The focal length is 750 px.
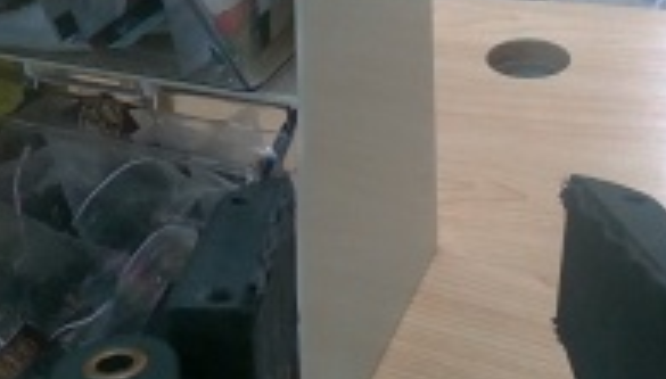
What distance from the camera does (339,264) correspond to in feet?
0.728

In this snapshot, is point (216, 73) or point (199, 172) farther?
point (199, 172)

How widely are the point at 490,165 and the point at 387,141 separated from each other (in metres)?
0.137

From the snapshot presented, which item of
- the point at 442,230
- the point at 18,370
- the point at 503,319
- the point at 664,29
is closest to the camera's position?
the point at 18,370

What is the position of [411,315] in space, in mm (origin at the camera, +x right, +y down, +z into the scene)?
(31, 50, 290)

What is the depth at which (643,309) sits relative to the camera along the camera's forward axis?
0.253ft

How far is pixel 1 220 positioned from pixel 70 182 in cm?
3.1

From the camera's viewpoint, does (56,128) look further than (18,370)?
Yes

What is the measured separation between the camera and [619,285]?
8.2 centimetres

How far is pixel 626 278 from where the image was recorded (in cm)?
8.1

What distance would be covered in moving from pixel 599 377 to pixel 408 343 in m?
0.195

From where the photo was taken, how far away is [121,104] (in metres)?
0.258

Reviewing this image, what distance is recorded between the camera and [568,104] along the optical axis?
398 millimetres

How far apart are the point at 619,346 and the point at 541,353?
196 mm

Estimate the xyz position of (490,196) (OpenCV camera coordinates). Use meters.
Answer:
(0.073, 0.003, 0.343)

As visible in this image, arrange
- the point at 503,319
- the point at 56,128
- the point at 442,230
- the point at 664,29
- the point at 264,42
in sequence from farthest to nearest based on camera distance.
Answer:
the point at 664,29 > the point at 442,230 > the point at 503,319 > the point at 56,128 > the point at 264,42

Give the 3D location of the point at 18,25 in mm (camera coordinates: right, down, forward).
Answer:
(-85, -45, 207)

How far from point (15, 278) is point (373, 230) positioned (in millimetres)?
109

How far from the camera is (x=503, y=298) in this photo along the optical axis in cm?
29.2

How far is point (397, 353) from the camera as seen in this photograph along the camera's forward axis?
0.277 meters

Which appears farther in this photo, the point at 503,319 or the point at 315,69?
the point at 503,319

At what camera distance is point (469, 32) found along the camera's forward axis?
47.5cm

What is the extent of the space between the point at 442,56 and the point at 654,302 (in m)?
0.393
